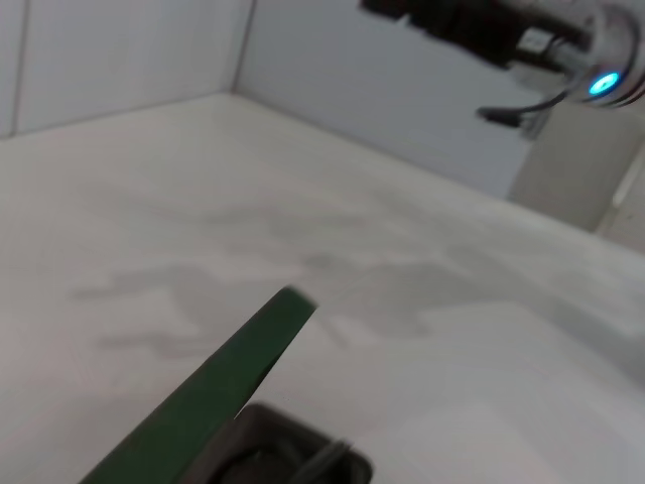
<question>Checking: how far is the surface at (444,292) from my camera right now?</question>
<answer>roughly 19.0 in</answer>
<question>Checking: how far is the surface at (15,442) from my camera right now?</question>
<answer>roughly 9.6 in</answer>
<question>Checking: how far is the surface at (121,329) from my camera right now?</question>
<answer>roughly 12.8 in</answer>
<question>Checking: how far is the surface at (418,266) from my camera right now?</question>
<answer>roughly 20.2 in</answer>
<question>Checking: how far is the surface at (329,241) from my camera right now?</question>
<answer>roughly 19.7 in</answer>
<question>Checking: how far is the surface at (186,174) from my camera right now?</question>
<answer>roughly 21.1 in</answer>
